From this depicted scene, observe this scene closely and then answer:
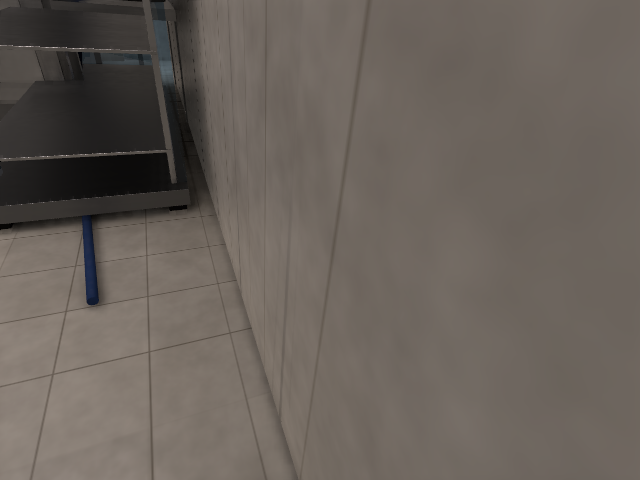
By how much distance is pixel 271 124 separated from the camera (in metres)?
0.76

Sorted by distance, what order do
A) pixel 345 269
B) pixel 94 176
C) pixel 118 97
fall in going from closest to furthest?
pixel 345 269 → pixel 94 176 → pixel 118 97

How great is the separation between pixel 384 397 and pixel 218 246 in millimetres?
1567

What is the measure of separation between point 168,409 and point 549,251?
1263 millimetres

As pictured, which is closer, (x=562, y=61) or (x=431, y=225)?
(x=562, y=61)

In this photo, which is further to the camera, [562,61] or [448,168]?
[448,168]

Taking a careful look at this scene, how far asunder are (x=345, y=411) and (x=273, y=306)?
18.01 inches

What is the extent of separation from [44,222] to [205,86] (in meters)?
1.14

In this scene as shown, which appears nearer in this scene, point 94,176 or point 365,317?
point 365,317

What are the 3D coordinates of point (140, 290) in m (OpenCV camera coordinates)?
(-0.791, 0.223, 1.583)

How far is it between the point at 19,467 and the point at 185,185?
142.4 centimetres

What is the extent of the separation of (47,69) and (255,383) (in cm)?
299.4

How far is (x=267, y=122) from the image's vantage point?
0.79 m

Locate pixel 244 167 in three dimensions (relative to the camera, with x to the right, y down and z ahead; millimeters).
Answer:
(-233, -224, 1107)

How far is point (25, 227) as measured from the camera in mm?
1867

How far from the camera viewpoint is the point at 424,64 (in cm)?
30.1

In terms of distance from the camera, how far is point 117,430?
3.614 feet

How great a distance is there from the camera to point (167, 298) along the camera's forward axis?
5.115 feet

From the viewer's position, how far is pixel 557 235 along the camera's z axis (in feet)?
0.71

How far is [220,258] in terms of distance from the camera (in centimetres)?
181.1

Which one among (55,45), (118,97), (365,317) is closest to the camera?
(365,317)

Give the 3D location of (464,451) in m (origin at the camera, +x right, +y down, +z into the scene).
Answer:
(0.131, 0.192, 0.326)

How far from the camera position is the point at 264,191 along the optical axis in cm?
90.6
